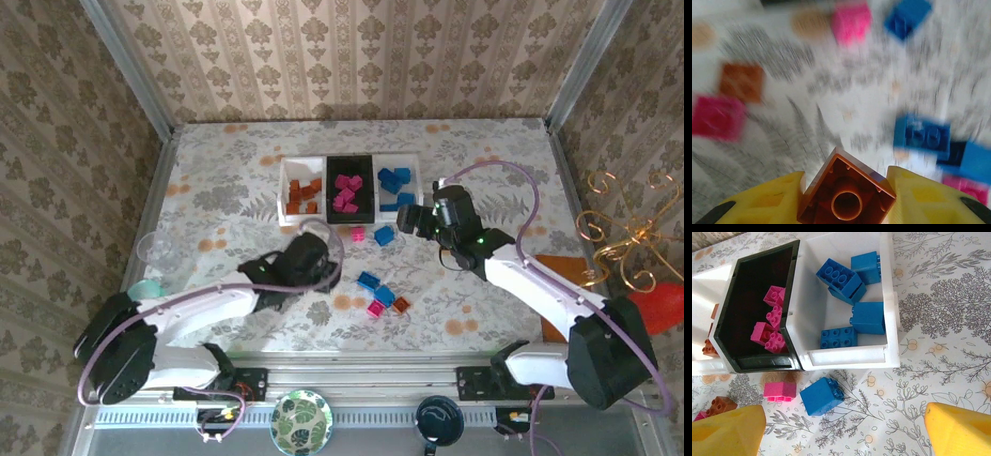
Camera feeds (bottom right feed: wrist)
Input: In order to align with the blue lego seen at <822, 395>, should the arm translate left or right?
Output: Left.
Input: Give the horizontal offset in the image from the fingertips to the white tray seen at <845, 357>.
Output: Right by 0.003 m.
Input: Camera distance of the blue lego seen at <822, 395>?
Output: 0.216 m.
